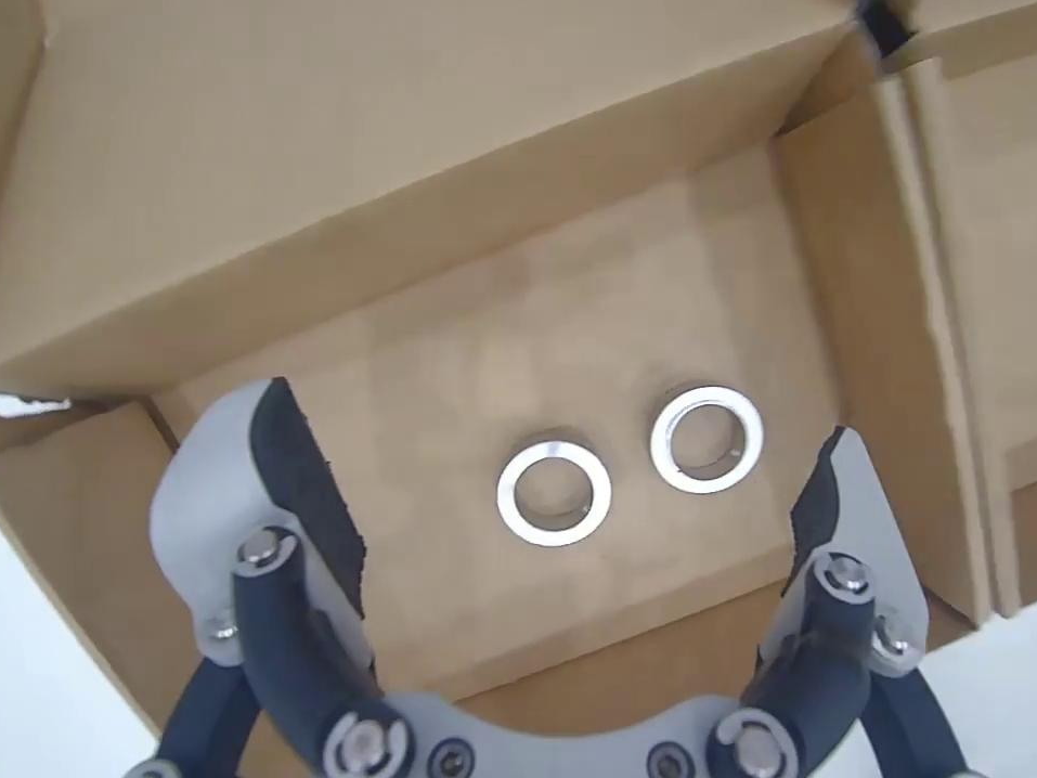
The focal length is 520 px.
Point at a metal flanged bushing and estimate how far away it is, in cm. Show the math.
Pixel: (730, 469)
Edges: (650, 439), (763, 439)
Apparent span = 763 - 650 = 113 px
Actual span ≈ 5.1 cm
Depth = focal length × actual span / apparent span = 520 × 5.1 / 113 = 23.5 cm
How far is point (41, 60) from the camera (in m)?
0.230
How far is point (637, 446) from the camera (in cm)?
23.9
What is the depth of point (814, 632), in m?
0.076
